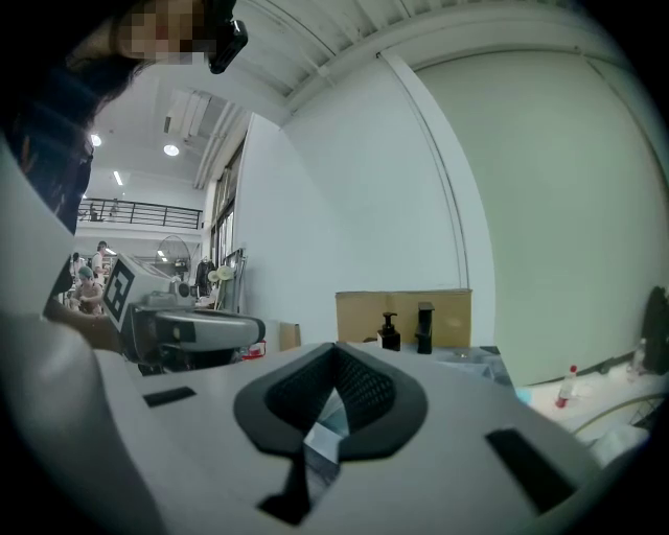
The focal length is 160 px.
What is the depth value of point (258,195)?
=> ~58.0 in.
Work out how far point (408,142) is from point (354,130).
=> ~14.3 in.
Relative to point (463,187), how far back does point (428,198) sit?
=> ~4.3 in.
the depth at point (281,201)?
=> ~46.5 in.
Give me the direct distance from point (281,201) to point (258,195).
=> ~20.1 in.
What's the camera depth reading for point (354,130)?
=> ~30.0 in.
Give the depth of point (202,236) relative to the camera.
=> ~160.7 in.
